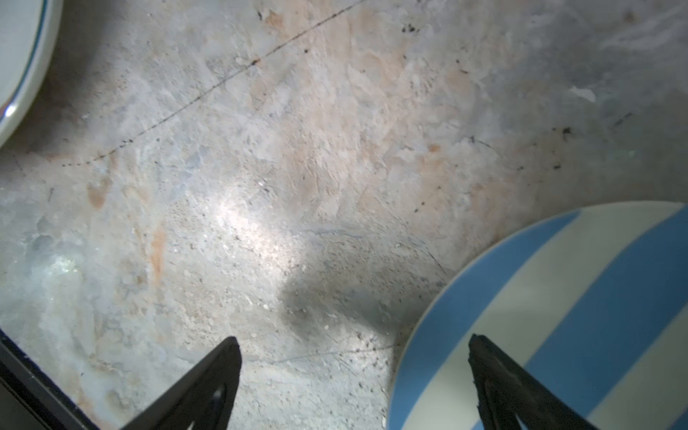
How far off is point (567, 197) from whoever took this picture?
About 4.2 in from the camera.
how far point (508, 410) from point (225, 87)
About 6.1 in apart.
distance from camera to point (225, 87)?
I'd estimate 4.6 in.
Could you figure out which of point (418, 34) and point (508, 410) is farther away?
Point (418, 34) is the farther one.
